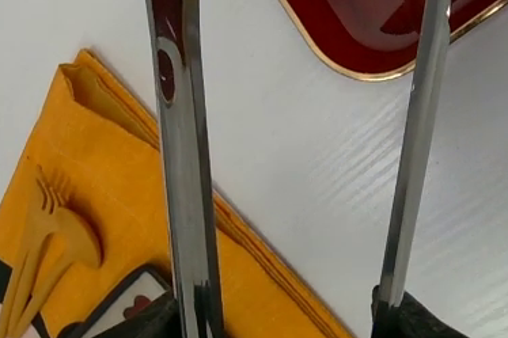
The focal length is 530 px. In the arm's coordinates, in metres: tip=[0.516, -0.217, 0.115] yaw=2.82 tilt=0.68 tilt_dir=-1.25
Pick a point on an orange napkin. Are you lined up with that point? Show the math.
Orange napkin: at (93, 143)
Spot straight below the gripper: (389, 194)
Offset right in the image ≈ -0.151 m
Offset up in the image ≈ 0.012 m
Image right, in the arm's axes = (cos(yaw), sin(yaw)) = (cos(2.82), sin(2.82)) = (-0.949, 0.316)
Image up, in the arm's axes = (-sin(yaw), cos(yaw)) = (-0.316, -0.949)
Move = offset right × image right + offset up × image up = -0.151 × (-0.949, 0.316) + 0.012 × (-0.316, -0.949) = (0.140, -0.059) m
Goal = tip + move = (0.516, -0.217) + (0.140, -0.059) = (0.656, -0.276) m
Distance to move = √(0.140² + (-0.059)²) = 0.152 m
Lined up (within 0.02 m)? 0.152 ≥ 0.02, so no
